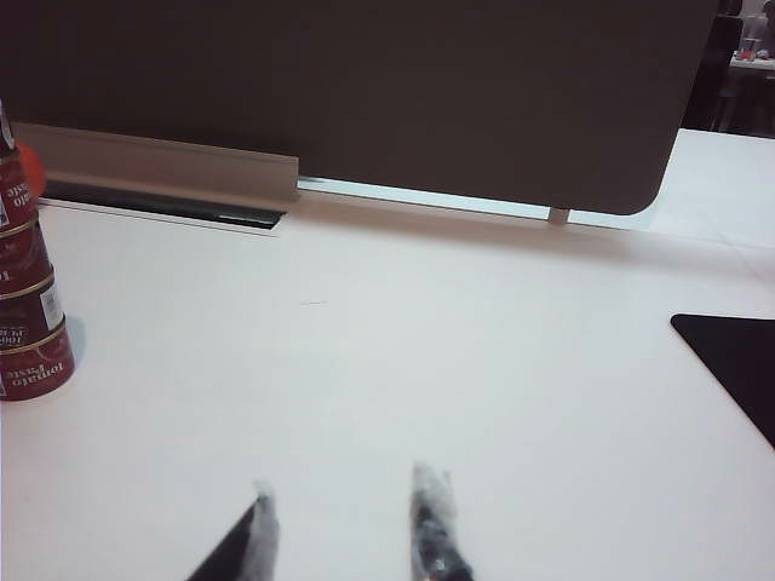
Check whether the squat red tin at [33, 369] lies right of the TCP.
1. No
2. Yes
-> 1
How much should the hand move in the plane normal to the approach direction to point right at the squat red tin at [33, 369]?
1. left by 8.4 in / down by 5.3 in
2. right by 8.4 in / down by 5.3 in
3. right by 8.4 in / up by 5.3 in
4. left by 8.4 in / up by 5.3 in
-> 1
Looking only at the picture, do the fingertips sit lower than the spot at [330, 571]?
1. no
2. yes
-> 1
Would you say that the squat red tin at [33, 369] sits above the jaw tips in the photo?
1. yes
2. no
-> 1
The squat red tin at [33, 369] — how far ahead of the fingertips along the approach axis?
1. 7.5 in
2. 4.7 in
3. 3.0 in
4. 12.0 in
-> 1
